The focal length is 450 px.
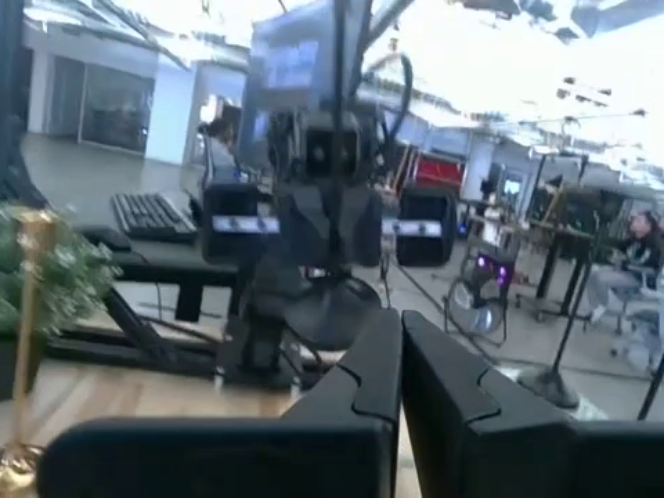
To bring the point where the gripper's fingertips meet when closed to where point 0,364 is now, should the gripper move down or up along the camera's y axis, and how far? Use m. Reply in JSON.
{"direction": "down", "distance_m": 0.101}

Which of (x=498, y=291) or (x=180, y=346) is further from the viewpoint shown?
(x=498, y=291)

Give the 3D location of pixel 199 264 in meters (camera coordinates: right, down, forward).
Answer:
(-0.269, 0.033, 0.939)

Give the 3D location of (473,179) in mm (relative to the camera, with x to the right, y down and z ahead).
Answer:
(1493, -734, 4662)

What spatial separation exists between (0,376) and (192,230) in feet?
1.90

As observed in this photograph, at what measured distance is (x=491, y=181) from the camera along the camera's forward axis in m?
4.65

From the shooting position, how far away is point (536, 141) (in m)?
4.54

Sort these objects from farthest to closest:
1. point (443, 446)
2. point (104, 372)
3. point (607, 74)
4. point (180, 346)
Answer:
point (607, 74)
point (180, 346)
point (104, 372)
point (443, 446)

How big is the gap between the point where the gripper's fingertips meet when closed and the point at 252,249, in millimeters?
239

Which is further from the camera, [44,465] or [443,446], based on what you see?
[443,446]

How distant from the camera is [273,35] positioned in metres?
1.27

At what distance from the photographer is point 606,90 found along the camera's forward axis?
435.8 centimetres

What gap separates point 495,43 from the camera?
4.37m

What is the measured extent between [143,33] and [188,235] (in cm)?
441.1

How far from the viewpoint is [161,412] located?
0.54m

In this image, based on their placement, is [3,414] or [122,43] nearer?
[3,414]

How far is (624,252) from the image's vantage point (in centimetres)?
418.8

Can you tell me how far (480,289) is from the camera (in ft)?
11.69

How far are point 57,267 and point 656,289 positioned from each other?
4.61m

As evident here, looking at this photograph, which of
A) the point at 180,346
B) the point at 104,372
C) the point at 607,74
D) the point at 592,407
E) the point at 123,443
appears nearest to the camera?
the point at 123,443

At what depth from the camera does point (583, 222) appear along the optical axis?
4.20m

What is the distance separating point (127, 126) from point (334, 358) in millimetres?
4785

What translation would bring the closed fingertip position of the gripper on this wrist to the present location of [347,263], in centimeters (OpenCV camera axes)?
(-0.5, -0.9, 20.2)

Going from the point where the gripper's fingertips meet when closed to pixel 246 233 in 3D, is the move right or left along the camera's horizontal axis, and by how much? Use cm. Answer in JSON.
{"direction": "left", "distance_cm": 7.8}

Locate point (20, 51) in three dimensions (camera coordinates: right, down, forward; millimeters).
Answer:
(-361, -229, 541)

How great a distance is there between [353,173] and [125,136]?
5.08m

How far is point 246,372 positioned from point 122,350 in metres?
0.17
